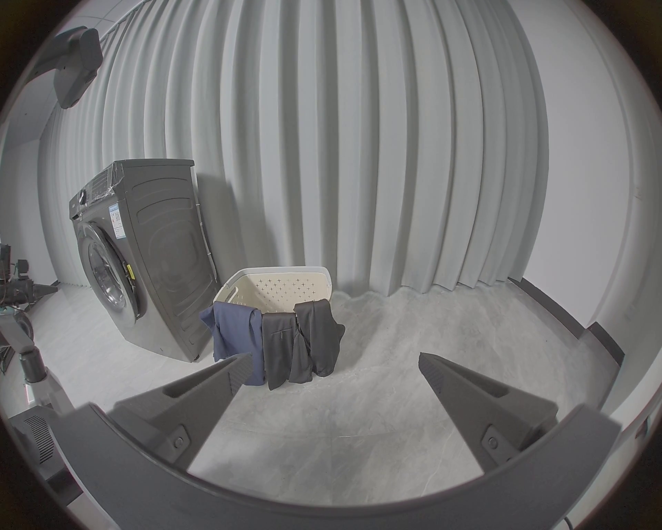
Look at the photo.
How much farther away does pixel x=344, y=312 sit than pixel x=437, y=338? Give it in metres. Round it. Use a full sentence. How much farther pixel x=344, y=312 is than pixel x=437, y=338 from the camera: 0.22 metres.
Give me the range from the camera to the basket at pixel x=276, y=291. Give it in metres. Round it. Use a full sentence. The camera sees the basket at pixel x=276, y=291 at a depth of 0.75 metres.
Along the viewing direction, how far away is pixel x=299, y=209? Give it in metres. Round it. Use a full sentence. The camera's distance to pixel x=299, y=209 comes out to 0.91 metres.
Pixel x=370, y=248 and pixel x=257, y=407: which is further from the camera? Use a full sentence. Comparing pixel x=370, y=248 with pixel x=257, y=407, the object at greater depth is pixel x=370, y=248.
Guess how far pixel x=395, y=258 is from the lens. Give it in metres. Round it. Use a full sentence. From the look of it, pixel x=395, y=258 is 0.97 metres from the camera.
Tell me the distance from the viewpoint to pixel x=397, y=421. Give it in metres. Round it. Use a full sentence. The estimated depth of pixel x=397, y=421 from the camera is 0.46 metres.
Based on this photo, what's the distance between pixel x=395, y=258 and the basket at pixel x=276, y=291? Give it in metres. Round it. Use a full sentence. The real-world distance between pixel x=395, y=258 and the basket at pixel x=276, y=291 is approximately 0.65 metres.
